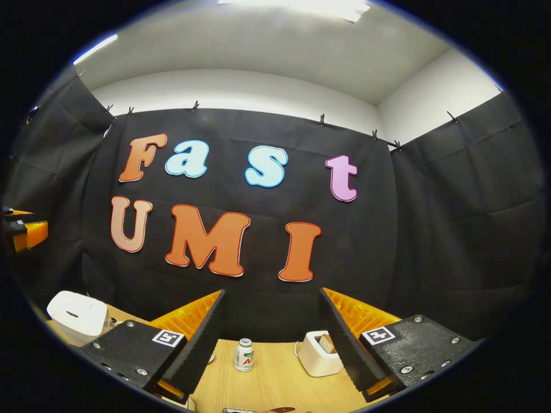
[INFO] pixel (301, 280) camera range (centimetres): 75.2
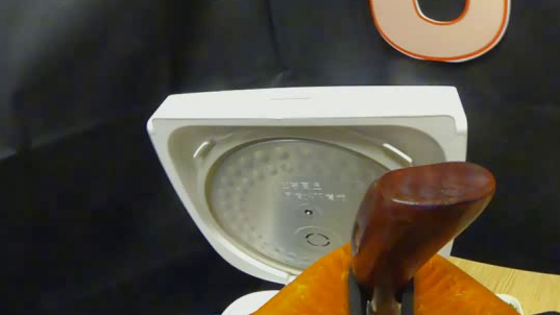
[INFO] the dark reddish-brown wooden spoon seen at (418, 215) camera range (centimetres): 7.4
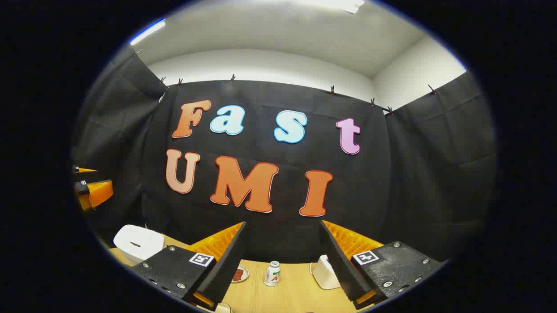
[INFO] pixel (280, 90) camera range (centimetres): 93.7
